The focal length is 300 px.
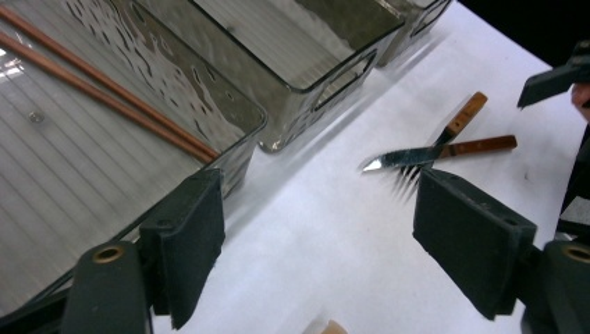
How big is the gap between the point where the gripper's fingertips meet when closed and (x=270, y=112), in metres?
0.108

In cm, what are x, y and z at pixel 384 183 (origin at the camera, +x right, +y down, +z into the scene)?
(7.9, 1.4, 26.6)

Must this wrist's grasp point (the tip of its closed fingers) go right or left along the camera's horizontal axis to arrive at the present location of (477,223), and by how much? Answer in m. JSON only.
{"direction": "right", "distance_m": 0.034}

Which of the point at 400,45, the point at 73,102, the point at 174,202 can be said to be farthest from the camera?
the point at 400,45

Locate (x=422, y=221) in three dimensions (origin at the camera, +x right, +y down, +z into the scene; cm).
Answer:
(3.9, 1.7, 9.2)

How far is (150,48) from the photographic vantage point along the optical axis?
0.663 feet

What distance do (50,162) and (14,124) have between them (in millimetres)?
38

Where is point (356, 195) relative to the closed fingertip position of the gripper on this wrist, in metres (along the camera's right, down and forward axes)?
(0.042, 0.016, 0.138)

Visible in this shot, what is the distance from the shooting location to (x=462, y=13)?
18.53 inches

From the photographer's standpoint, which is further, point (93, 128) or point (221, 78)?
point (93, 128)

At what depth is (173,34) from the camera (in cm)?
17.9

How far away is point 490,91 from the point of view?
1.271 ft

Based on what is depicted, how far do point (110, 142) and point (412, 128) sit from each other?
0.271 metres

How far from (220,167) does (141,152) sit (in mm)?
92

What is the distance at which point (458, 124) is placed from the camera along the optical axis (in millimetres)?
317

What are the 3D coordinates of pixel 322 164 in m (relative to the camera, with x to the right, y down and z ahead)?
(0.023, -0.002, 0.257)

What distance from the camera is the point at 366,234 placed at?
0.236m

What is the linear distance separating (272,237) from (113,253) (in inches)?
6.12

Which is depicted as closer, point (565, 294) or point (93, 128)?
point (565, 294)

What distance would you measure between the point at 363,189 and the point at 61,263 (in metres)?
0.212

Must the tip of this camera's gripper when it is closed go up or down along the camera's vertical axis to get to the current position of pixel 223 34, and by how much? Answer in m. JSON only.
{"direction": "up", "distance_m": 0.092}

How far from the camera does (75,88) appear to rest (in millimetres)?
223

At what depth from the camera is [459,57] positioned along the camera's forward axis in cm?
40.6

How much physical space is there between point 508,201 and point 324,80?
0.237 m

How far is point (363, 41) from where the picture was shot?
29.5 cm

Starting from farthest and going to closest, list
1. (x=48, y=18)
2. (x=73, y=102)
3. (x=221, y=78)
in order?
(x=48, y=18), (x=73, y=102), (x=221, y=78)
